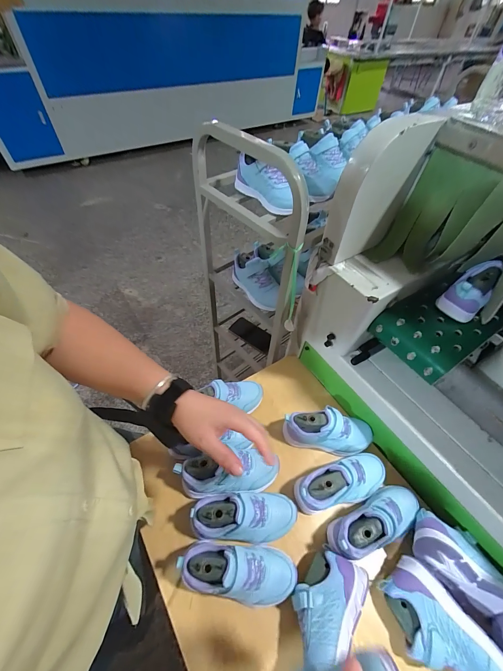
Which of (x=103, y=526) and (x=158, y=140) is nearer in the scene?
(x=103, y=526)

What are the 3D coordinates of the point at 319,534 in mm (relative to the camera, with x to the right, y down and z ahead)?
(124, 361, 501)

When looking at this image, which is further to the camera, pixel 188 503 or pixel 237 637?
pixel 188 503

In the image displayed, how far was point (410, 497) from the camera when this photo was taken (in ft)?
1.667

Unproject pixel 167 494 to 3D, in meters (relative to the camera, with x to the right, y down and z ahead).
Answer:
(-0.160, 0.301, 0.522)

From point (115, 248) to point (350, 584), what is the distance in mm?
2382

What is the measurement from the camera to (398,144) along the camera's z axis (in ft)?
1.221

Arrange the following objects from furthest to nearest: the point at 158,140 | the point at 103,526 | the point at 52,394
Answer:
the point at 158,140, the point at 103,526, the point at 52,394

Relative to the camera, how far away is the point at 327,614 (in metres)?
0.392

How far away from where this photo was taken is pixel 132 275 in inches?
78.56

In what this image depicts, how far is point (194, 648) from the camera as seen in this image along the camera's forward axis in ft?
1.337

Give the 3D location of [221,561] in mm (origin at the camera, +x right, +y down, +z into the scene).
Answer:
(-45, 333, 407)

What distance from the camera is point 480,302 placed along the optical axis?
47.9 centimetres

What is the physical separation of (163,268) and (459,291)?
190.7 cm

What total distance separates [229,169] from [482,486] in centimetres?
78.1

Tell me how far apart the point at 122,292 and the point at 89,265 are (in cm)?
41.5

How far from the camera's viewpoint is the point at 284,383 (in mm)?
678

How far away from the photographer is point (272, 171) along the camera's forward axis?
1.650 feet

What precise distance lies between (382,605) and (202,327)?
149.8 cm

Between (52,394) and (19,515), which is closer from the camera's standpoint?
(19,515)

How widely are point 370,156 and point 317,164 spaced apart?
8.30 inches

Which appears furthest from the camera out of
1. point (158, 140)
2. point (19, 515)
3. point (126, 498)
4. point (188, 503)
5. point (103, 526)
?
point (158, 140)

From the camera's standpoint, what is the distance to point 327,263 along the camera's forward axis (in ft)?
1.633
